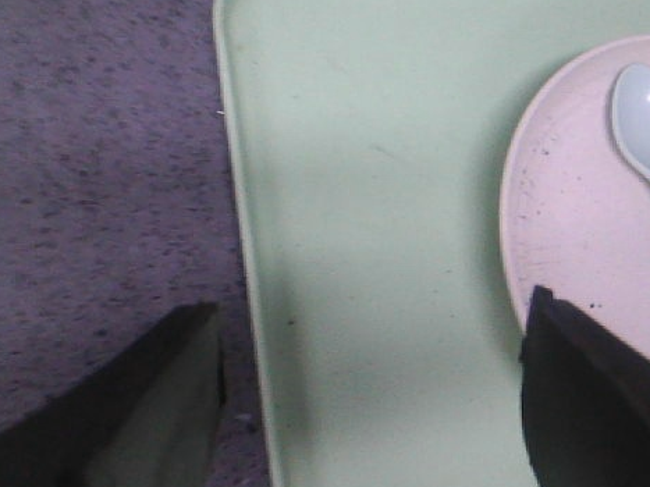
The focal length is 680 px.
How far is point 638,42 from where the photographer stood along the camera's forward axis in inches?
11.24

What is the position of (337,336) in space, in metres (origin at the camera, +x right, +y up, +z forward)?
(0.005, -0.033, 0.250)

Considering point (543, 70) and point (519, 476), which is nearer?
point (519, 476)

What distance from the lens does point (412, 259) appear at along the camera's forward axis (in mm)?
264

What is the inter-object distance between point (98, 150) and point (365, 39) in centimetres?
11.7

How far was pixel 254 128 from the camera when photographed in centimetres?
26.4

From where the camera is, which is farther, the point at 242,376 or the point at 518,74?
the point at 518,74

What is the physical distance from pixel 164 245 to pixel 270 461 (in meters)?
0.082

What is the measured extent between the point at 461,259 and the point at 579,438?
0.176 metres

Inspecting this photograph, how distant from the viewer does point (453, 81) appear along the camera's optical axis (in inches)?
11.36

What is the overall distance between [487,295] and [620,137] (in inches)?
3.67

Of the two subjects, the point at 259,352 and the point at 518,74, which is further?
the point at 518,74

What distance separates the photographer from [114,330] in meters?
0.238

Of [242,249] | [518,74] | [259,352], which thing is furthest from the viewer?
[518,74]

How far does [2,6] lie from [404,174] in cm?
16.5

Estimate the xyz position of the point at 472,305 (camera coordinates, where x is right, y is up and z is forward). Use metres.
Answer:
(0.057, -0.024, 0.263)

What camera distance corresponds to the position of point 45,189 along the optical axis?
246mm

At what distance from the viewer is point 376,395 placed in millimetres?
247

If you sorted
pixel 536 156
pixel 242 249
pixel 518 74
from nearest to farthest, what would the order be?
pixel 242 249
pixel 536 156
pixel 518 74

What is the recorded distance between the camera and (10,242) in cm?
23.9

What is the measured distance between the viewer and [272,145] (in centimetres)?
26.5

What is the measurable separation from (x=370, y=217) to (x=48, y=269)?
115mm

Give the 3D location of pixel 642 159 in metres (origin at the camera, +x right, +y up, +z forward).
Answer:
(0.137, 0.036, 0.285)
